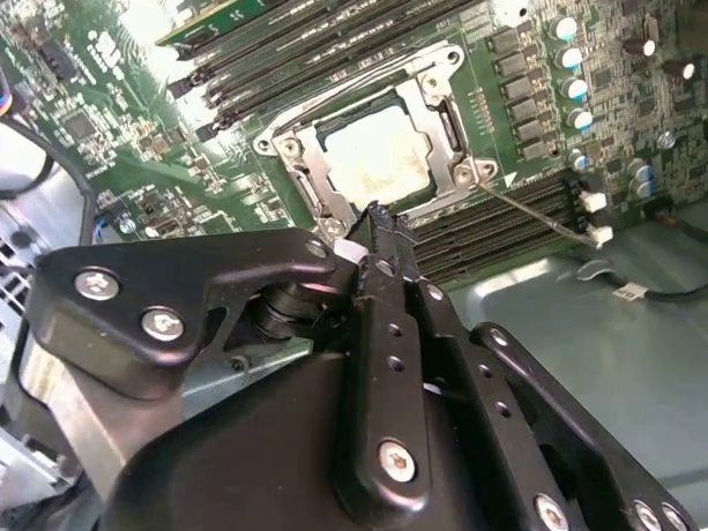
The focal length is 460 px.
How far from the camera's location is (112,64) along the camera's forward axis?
0.197m

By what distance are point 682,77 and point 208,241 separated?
0.210 m

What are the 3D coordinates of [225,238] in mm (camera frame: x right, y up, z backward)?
(-27, 6, -97)

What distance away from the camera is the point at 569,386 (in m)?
0.192

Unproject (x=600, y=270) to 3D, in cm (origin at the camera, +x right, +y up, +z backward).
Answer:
(12.3, -0.3, -23.0)

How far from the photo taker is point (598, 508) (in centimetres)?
8.3

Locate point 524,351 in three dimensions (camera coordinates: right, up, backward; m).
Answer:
(0.043, -0.022, -0.117)

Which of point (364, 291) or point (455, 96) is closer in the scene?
point (364, 291)

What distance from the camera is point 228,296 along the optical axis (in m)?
0.090

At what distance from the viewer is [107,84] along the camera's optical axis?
20.2cm

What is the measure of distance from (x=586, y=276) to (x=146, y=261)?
21.7 centimetres

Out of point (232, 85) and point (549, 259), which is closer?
point (232, 85)

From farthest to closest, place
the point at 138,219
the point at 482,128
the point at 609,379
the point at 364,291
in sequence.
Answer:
1. the point at 138,219
2. the point at 482,128
3. the point at 609,379
4. the point at 364,291

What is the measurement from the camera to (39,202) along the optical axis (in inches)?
9.70

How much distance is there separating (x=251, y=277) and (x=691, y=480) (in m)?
0.156

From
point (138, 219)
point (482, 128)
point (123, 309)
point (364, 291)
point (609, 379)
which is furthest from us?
point (138, 219)

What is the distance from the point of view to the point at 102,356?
0.211ft

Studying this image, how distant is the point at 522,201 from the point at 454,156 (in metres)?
0.044

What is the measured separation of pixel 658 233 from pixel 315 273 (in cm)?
20.6

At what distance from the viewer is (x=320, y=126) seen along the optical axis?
0.207m

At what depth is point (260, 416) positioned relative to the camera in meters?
0.067

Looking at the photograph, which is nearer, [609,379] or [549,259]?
[609,379]

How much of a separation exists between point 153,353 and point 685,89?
245mm
